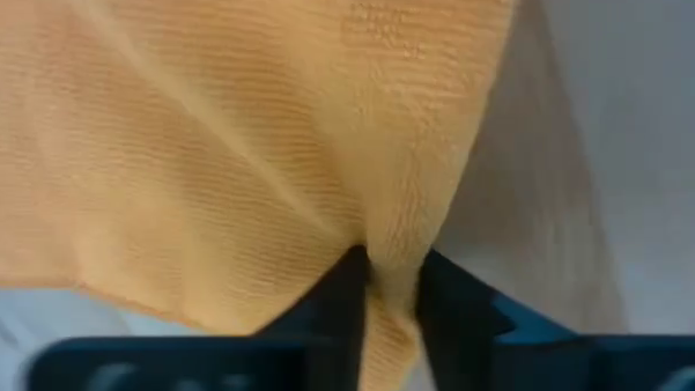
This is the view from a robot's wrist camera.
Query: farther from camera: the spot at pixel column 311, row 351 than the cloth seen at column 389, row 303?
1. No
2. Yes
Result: 1
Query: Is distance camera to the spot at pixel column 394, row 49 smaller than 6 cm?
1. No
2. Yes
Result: 1
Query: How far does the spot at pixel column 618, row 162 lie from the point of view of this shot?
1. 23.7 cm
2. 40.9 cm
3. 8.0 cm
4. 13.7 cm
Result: 3
